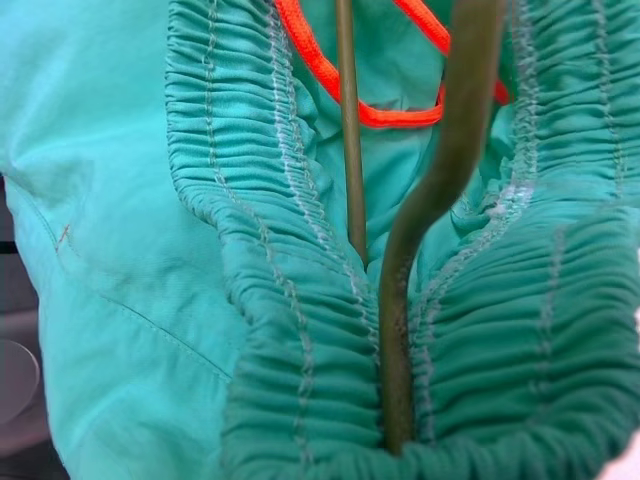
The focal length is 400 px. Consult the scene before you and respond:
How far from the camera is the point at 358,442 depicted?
7.8 cm

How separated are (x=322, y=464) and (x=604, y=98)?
99mm

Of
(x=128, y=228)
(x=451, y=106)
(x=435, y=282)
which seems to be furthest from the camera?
(x=128, y=228)

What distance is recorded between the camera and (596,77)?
89 mm

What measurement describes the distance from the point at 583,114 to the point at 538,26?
0.079 ft

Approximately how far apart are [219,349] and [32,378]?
219mm

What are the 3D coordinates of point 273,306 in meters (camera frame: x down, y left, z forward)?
(0.014, 0.009, 0.082)

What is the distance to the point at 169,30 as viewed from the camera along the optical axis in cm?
9.6

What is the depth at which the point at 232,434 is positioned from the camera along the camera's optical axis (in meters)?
0.072

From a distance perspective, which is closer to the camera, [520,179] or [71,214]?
[520,179]

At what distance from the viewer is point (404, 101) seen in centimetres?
12.1

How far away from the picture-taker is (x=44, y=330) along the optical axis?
5.18 inches

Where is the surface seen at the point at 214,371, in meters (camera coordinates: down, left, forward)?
(0.036, 0.028, 0.108)

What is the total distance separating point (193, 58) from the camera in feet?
0.320

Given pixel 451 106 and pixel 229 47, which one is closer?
pixel 451 106

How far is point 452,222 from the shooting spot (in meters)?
0.094

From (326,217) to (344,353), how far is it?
31mm

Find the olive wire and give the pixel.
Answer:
(395, 329)
